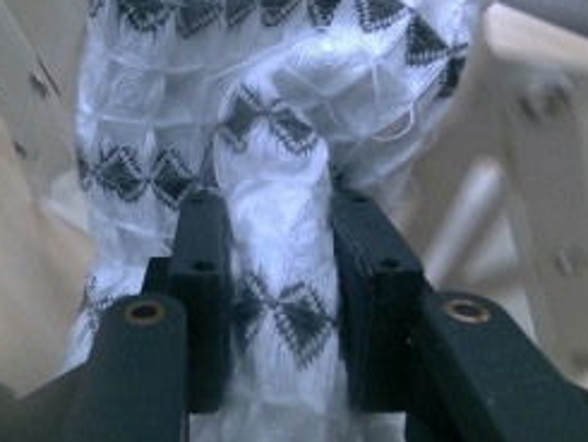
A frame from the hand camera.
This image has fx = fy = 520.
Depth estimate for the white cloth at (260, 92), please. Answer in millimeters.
92 millimeters.
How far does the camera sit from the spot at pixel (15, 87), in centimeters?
19.6 centimeters.
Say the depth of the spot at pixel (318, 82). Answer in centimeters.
9.1 centimeters.
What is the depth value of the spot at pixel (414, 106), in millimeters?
95 millimeters.
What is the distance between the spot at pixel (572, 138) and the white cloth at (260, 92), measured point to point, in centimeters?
8.1 centimeters.
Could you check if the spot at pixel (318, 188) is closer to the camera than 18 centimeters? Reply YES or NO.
YES.
